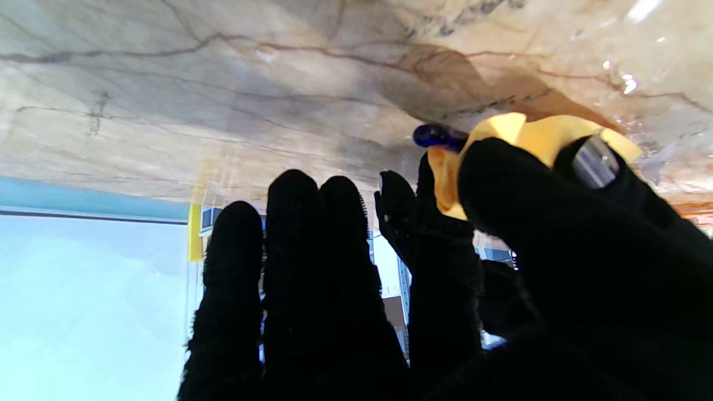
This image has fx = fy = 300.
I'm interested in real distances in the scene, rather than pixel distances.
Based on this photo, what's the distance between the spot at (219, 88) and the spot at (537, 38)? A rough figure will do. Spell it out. twelve centimetres
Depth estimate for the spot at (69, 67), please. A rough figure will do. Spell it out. eleven centimetres
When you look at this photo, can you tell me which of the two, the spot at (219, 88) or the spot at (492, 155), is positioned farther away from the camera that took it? the spot at (219, 88)
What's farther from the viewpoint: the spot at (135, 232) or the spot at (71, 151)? the spot at (135, 232)
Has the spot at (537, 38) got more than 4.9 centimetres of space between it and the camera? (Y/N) Y
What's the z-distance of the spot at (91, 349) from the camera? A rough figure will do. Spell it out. twenty-seven centimetres
